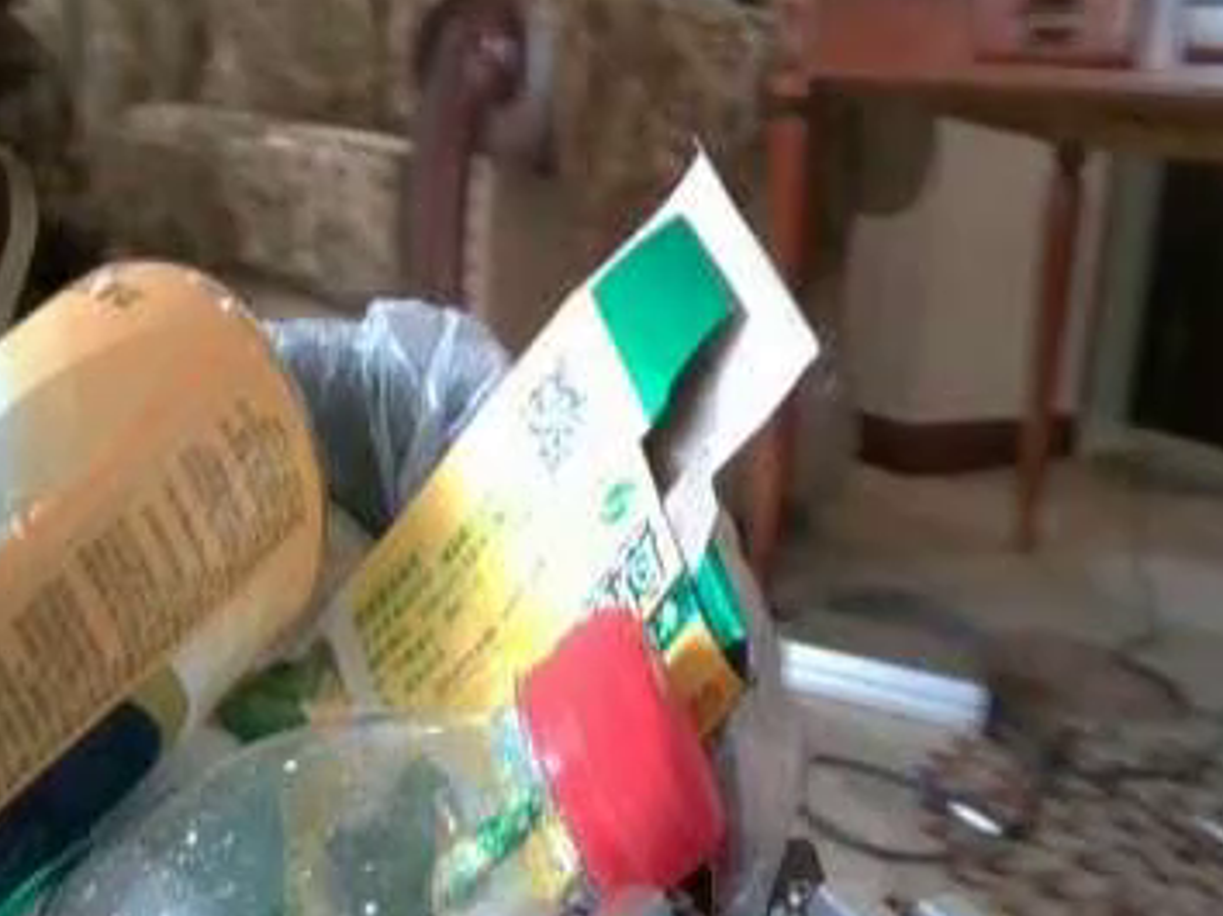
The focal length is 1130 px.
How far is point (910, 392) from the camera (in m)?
2.642
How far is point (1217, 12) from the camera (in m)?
1.158
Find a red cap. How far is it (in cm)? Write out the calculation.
Position in the image: (623, 758)
Edge pixels: (551, 784), (694, 723)
Size in the image = sqrt((694 - 551)**2 + (784 - 723)**2) = 155 px
Real size ~ 2.2 cm
Distance = focal length * real size / size in the image = 1130 * 2.2 / 155 = 16.0 cm
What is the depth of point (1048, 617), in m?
1.878
